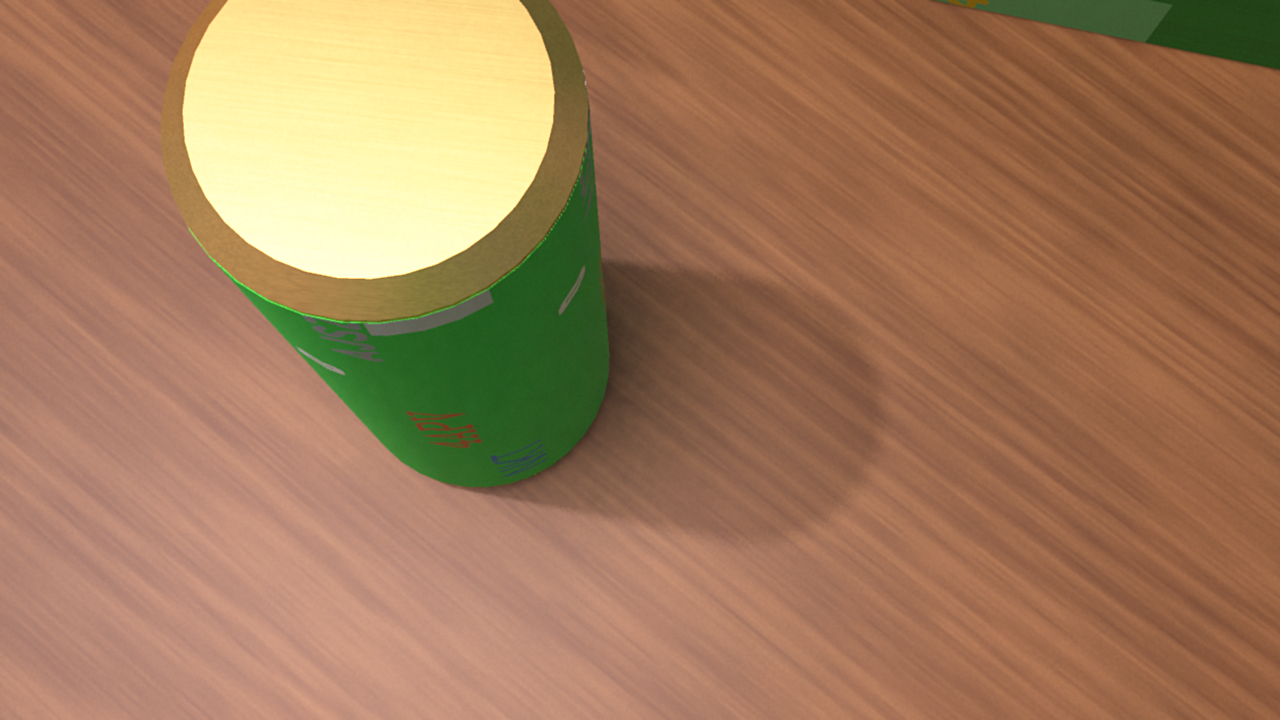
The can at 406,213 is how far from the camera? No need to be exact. 7 inches
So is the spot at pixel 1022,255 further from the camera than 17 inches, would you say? no
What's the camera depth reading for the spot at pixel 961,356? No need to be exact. 12 inches
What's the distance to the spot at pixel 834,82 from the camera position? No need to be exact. 13 inches
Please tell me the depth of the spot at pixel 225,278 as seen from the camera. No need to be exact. 12 inches
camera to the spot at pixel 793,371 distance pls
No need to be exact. 12 inches
